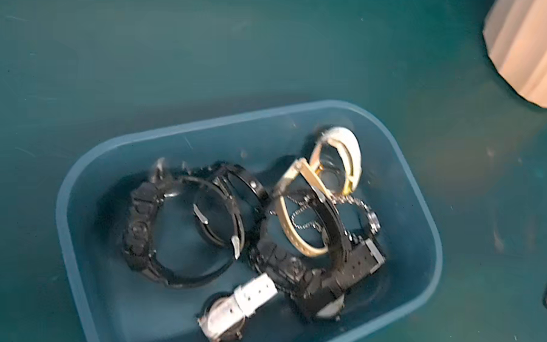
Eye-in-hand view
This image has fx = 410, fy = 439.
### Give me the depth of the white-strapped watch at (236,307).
~25 centimetres

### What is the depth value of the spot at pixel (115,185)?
~28 centimetres

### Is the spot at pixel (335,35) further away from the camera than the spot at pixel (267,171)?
yes

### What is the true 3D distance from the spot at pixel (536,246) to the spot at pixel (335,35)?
~30 centimetres

